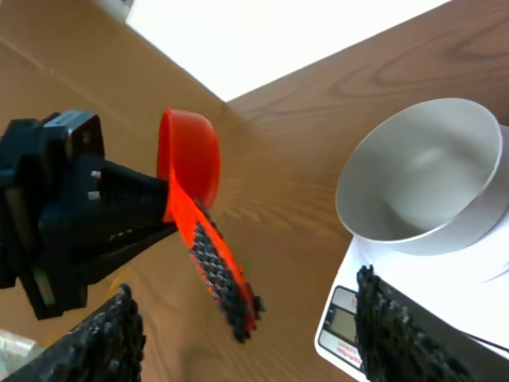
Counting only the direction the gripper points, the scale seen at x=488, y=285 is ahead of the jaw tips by 10.1 centimeters.
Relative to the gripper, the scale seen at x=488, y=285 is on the right.
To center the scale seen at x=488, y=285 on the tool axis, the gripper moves 16.0 centimeters right and 7.4 centimeters down.
